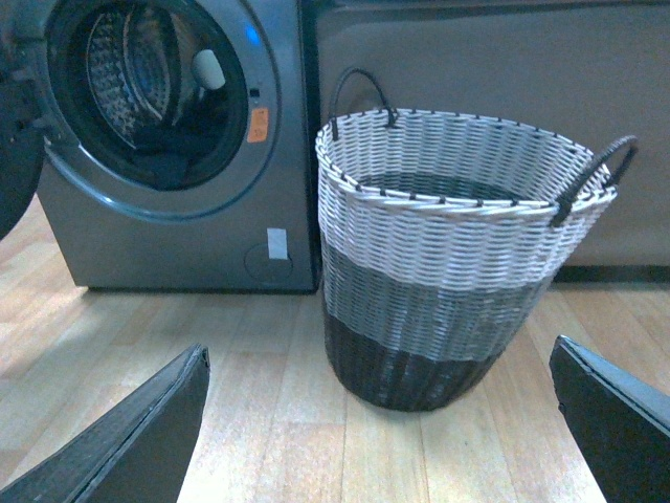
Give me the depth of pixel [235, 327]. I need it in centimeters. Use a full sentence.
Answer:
The camera is separated from pixel [235, 327] by 93.7 cm.
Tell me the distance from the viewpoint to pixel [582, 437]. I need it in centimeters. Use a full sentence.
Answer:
Judging by eye, pixel [582, 437] is 8.6 cm from the camera.
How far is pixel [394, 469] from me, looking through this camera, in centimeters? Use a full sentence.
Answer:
Pixel [394, 469] has a depth from the camera of 64.2 cm.
